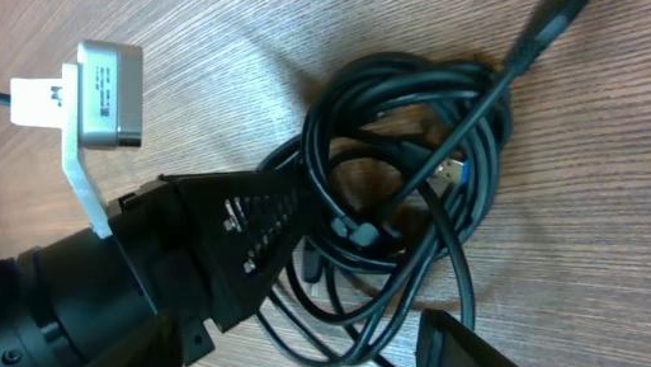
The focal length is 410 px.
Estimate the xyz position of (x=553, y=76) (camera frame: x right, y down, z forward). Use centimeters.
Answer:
(8.9, -4.2, 16.3)

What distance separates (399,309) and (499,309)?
0.152ft

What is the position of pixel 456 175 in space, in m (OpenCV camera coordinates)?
(0.057, -0.003, 0.184)

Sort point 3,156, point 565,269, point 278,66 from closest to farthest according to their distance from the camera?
point 565,269
point 278,66
point 3,156

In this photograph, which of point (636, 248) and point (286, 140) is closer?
point (636, 248)

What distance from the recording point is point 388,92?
7.35 inches

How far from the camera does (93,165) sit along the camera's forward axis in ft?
1.273

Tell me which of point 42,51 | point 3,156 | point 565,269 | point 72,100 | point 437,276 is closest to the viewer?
point 72,100

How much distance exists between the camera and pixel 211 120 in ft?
0.913

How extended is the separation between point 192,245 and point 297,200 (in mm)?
57

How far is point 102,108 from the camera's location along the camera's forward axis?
0.502 ft

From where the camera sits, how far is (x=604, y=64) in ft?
0.505

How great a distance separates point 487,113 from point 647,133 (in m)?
0.054

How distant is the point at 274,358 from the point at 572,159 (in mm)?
234

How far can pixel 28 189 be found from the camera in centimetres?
49.7

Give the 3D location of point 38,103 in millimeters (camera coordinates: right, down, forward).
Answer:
(-109, -30, 149)

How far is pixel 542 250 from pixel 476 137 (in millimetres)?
58

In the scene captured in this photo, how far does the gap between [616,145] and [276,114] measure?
0.546ft

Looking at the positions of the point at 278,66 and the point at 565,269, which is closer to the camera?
the point at 565,269

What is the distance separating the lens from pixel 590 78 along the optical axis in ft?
0.516

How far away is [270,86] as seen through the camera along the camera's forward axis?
243 millimetres

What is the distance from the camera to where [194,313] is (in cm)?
15.8

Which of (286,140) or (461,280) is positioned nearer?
(461,280)
